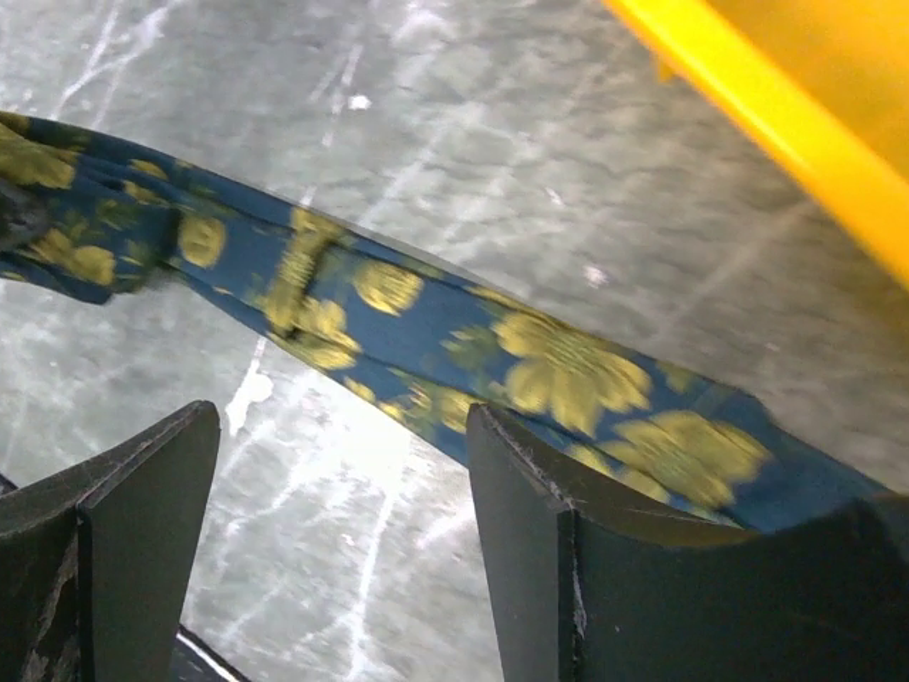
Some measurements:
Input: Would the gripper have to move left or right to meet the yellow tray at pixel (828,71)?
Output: right
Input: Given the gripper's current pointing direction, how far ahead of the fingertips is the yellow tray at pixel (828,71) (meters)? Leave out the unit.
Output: 0.088
